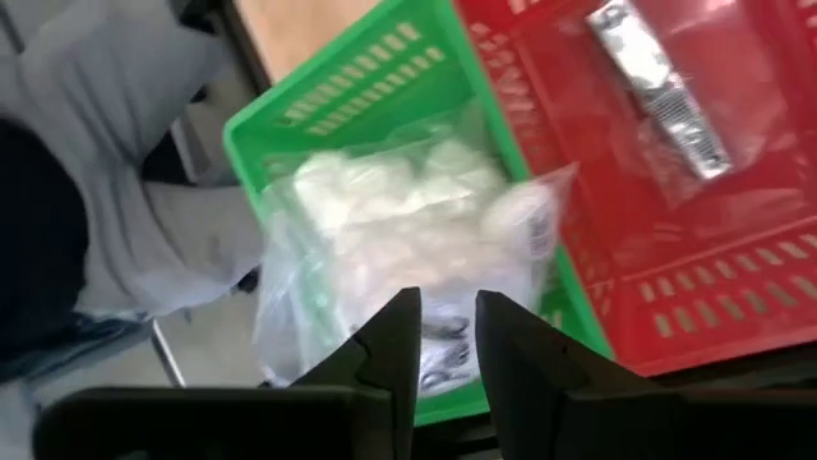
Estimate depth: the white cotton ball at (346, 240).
0.159 meters
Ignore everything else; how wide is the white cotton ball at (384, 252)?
0.016 meters
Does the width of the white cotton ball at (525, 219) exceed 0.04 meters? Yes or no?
no
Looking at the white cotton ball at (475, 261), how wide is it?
0.012 meters
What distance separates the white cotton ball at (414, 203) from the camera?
0.154 meters
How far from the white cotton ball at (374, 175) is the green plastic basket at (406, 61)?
0.051 meters
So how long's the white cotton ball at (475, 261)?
0.021 meters
